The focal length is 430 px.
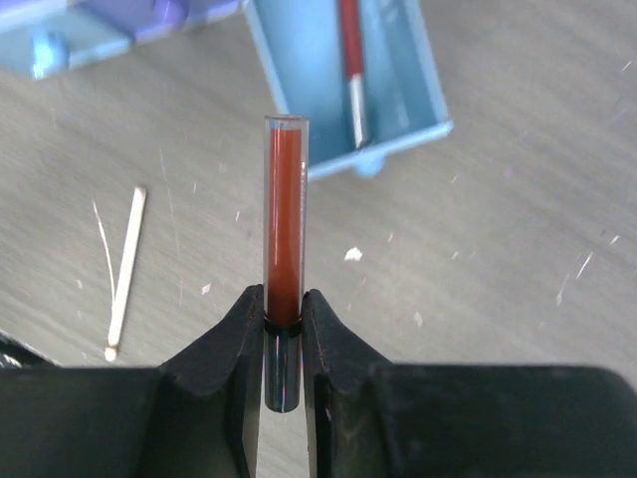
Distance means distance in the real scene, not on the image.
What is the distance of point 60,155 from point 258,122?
0.454 feet

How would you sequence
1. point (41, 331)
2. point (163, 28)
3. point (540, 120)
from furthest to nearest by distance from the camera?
1. point (41, 331)
2. point (540, 120)
3. point (163, 28)

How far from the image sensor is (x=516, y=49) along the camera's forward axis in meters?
0.27

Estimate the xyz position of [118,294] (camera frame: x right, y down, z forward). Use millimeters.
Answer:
(-143, 39, 298)

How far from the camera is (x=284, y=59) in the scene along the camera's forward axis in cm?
26.9

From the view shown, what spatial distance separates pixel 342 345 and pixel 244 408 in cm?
2.6

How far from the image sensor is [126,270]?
0.29m

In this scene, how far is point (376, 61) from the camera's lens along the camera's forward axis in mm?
270

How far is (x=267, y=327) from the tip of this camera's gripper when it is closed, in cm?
2.2

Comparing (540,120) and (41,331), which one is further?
(41,331)

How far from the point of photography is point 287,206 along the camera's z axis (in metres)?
0.12

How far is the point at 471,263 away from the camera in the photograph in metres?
0.30

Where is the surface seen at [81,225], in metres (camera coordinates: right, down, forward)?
(-0.167, -0.009, 0.291)

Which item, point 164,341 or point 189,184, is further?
point 164,341

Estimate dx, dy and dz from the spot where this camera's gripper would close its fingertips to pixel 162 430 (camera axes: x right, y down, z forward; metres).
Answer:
(-0.002, -0.002, -0.109)

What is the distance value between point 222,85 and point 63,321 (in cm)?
20.6

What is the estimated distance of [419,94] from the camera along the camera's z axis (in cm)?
23.2

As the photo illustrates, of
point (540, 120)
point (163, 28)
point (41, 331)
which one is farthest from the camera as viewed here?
point (41, 331)

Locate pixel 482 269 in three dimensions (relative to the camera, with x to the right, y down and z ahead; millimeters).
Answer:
(110, 21, 298)

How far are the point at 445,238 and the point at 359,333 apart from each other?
0.288ft

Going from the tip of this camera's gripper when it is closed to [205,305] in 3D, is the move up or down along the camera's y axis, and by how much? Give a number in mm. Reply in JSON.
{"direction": "down", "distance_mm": 27}

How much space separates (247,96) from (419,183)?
0.12 metres

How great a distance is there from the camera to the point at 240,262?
11.65 inches

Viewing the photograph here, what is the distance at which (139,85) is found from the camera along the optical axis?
27.4cm

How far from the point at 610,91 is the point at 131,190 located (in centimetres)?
31.3

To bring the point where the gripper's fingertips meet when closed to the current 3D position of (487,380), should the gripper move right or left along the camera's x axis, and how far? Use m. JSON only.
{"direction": "right", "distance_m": 0.026}

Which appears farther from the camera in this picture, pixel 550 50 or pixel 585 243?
pixel 585 243
